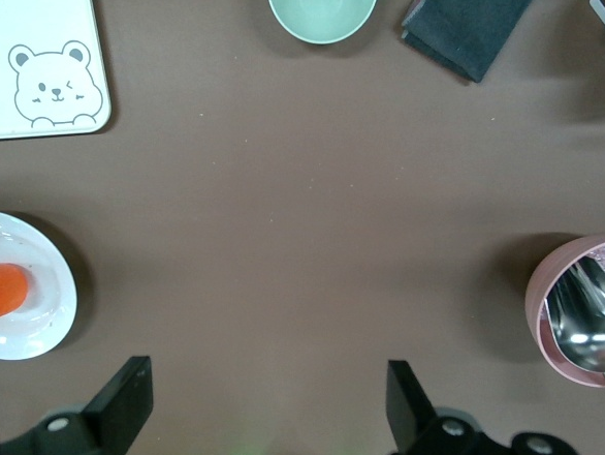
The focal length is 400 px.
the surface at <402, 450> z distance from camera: 0.12 meters
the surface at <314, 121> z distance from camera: 0.51 meters
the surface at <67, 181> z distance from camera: 0.54 meters
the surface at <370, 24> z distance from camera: 0.48 meters
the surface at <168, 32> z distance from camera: 0.49 meters
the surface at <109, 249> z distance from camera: 0.56 meters
